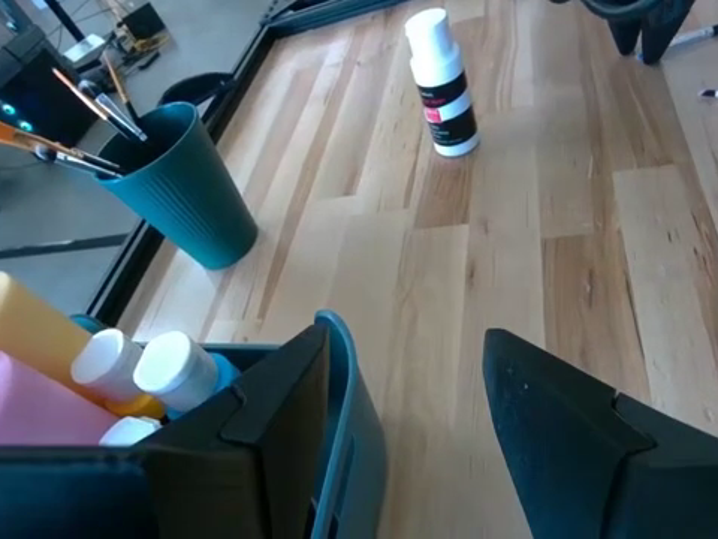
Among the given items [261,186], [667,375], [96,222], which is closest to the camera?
[667,375]

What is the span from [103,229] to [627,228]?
242.0 cm

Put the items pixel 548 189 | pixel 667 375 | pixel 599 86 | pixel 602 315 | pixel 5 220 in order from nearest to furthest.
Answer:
pixel 667 375 → pixel 602 315 → pixel 548 189 → pixel 599 86 → pixel 5 220

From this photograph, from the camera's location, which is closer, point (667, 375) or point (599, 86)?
point (667, 375)

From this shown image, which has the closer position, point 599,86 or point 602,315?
point 602,315

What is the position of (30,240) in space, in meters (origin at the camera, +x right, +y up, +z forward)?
(-1.687, 0.150, 2.489)

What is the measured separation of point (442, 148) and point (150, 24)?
14.267ft

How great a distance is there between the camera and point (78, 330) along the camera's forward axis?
230 millimetres

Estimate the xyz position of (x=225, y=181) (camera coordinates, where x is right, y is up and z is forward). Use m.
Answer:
(-0.096, 0.063, 0.350)

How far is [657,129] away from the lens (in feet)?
1.015

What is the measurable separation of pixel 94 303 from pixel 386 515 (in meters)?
0.287

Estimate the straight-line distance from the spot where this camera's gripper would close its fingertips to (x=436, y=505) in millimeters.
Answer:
141

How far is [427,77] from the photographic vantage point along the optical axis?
0.319 meters

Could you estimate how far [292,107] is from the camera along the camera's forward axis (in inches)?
20.12

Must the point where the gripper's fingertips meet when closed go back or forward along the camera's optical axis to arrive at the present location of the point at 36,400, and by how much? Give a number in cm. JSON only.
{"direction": "forward", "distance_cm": 5.8}

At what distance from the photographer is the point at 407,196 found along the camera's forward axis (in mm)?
356

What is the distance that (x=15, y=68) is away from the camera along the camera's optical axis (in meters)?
2.913

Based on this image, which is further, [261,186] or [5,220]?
[5,220]

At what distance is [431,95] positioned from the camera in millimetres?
327

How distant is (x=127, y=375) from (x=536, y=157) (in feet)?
0.928

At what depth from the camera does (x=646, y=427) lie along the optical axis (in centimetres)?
6.2

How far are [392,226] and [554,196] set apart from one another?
0.108 meters

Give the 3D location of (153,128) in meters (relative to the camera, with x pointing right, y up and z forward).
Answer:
(-0.148, 0.102, 0.351)

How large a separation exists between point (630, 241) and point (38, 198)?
3.241m

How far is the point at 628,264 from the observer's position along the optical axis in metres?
0.258

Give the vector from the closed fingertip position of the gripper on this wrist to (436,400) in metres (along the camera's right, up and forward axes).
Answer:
(0.028, -0.048, 0.140)

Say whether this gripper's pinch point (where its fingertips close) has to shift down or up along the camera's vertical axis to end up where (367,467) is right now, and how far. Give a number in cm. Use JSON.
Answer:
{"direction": "down", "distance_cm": 6.5}
